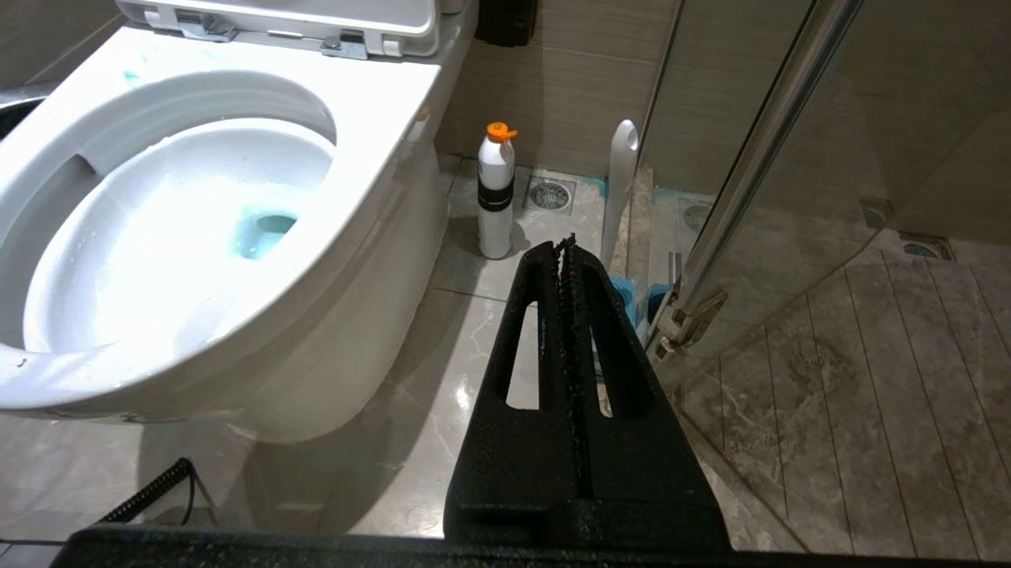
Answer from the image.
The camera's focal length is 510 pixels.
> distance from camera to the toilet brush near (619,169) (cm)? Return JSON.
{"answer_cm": 52.2}
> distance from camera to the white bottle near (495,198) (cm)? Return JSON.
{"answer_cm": 81.9}
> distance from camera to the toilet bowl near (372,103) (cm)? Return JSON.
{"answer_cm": 55.6}
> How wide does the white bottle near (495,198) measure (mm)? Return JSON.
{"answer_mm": 60}
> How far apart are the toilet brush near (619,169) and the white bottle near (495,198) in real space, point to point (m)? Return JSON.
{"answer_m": 0.324}
